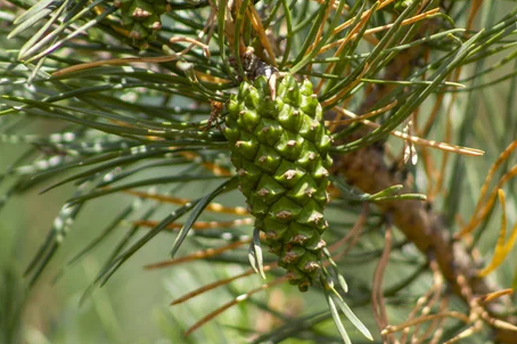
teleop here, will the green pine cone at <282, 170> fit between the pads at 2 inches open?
yes
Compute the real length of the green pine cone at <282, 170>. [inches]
1.8
